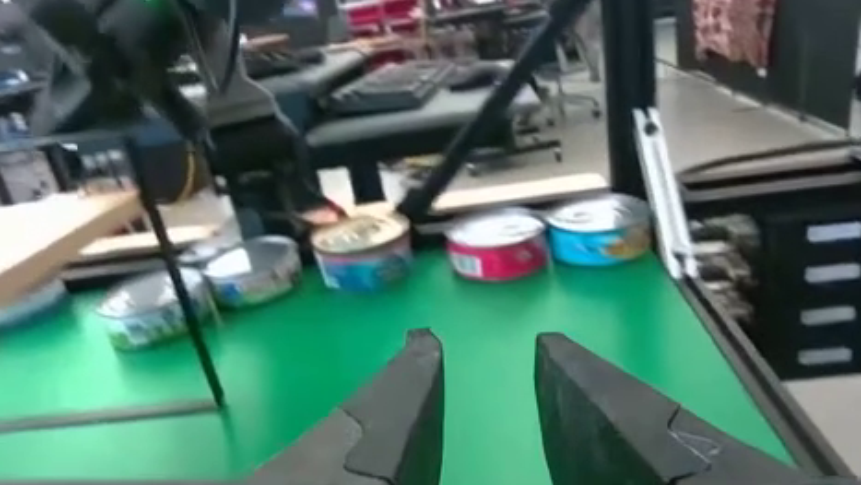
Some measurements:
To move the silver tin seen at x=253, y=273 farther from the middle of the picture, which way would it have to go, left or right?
left
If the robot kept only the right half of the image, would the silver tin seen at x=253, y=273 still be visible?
no
